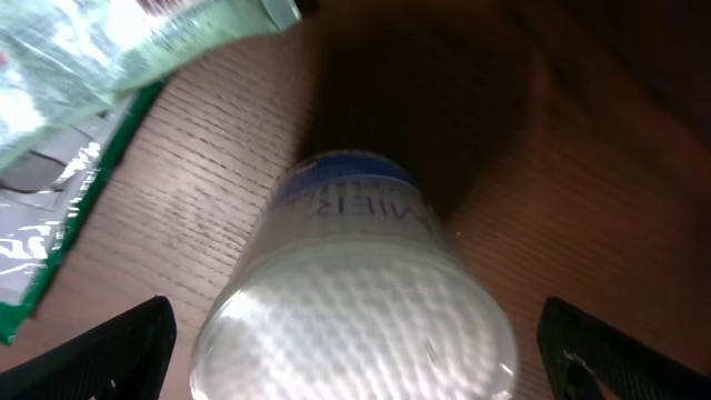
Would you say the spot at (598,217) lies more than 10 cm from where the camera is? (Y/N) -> Y
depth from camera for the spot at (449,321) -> about 8.4 cm
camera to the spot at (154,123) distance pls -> about 14.1 cm
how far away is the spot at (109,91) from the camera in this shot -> about 11.5 cm
